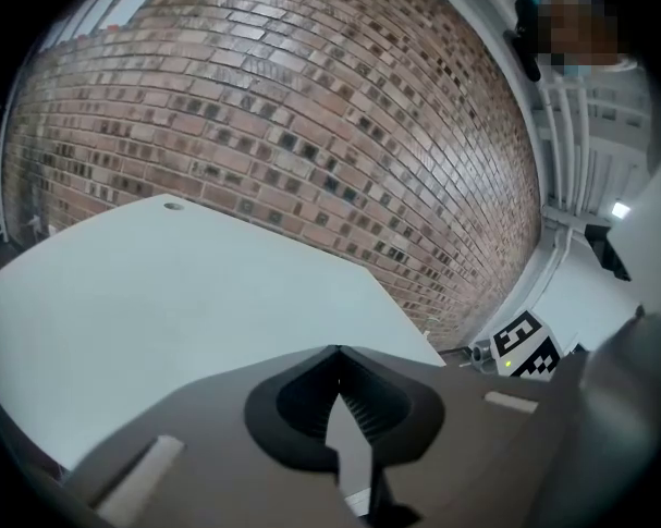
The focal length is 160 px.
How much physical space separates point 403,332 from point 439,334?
4.875ft

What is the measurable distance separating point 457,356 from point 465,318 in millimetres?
938

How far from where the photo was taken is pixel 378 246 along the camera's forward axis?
0.699m

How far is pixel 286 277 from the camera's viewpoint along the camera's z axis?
1.142 feet

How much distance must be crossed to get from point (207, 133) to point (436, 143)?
0.848 meters

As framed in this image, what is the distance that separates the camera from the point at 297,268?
407mm

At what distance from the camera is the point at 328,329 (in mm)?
268

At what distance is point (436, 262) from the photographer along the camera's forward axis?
2.817ft

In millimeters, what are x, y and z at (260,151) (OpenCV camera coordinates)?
(-214, -342, 424)

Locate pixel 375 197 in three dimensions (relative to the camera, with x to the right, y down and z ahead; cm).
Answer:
(16.9, -25.5, 58.8)

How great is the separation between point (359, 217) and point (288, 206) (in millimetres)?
270

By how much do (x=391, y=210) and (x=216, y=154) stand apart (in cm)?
65.6

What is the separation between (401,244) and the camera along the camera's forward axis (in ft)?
2.382

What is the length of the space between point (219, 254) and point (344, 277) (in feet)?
1.148

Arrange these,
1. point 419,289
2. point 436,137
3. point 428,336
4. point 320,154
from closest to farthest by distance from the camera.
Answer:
point 320,154 < point 436,137 < point 419,289 < point 428,336

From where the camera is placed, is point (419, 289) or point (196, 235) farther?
point (419, 289)

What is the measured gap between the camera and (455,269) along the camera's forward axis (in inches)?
37.55

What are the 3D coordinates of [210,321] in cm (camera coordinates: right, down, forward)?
(-14.5, 6.9, 16.8)

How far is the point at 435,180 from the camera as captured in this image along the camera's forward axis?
0.612 meters

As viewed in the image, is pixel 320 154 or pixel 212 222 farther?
pixel 320 154

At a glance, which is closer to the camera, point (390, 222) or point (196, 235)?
point (196, 235)

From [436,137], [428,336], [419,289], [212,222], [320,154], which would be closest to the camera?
[212,222]

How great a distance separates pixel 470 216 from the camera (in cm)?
77.1
